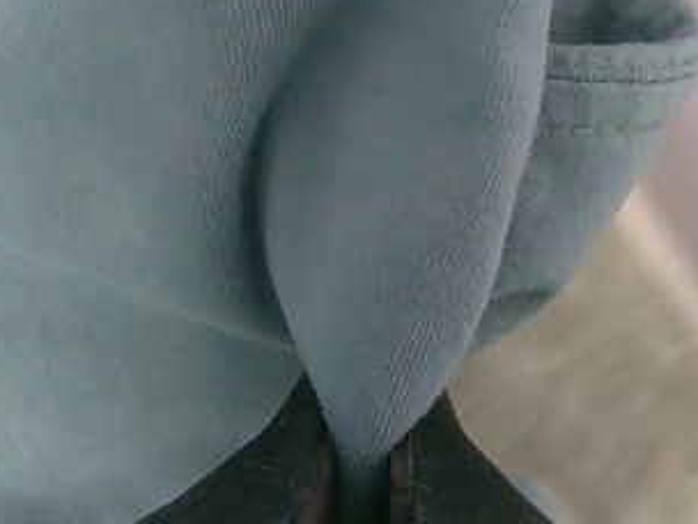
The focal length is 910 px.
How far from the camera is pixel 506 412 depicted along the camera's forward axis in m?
0.202

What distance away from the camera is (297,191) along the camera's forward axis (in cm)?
12.8

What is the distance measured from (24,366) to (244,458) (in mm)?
72

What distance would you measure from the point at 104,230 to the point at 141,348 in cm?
2.2

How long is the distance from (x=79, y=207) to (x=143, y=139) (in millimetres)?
17

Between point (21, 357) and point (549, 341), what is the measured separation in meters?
0.112

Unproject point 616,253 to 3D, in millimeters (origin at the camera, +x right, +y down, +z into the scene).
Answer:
(62, -2, 207)

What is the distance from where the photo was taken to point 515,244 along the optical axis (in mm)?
125

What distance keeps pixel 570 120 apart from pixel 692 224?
11.8 centimetres

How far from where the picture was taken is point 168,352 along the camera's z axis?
0.509 ft

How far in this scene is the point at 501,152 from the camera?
10.6cm

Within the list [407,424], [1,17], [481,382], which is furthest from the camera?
[481,382]

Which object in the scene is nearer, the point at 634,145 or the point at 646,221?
the point at 634,145

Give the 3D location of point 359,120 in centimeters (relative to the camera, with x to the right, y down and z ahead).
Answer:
(0.1, -1.8, 11.8)

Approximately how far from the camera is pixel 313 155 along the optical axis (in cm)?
12.5

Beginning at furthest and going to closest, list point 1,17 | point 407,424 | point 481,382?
point 481,382 > point 1,17 > point 407,424

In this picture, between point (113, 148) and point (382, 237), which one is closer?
point (382, 237)

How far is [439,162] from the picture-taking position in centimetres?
10.9

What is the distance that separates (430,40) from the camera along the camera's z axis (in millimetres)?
110

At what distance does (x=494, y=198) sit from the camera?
108 millimetres

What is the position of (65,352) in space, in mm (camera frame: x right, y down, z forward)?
(-48, 15, 155)

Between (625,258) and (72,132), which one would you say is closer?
(72,132)
